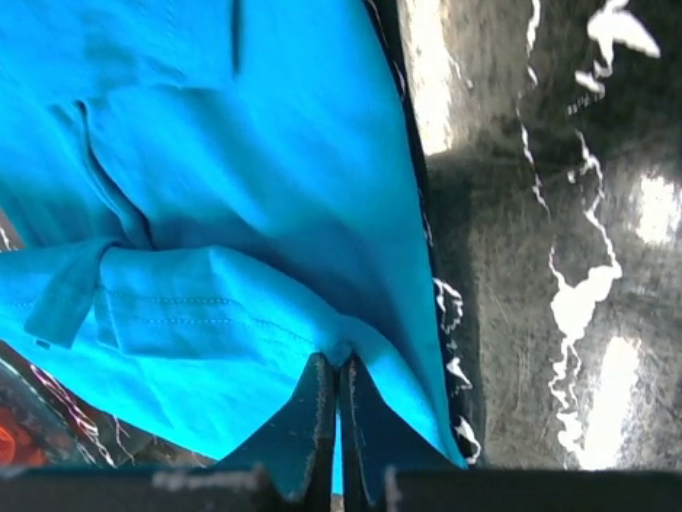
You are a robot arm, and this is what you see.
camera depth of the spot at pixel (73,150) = 19.9 cm
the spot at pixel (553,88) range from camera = 12.2 cm
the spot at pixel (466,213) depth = 15.1 cm
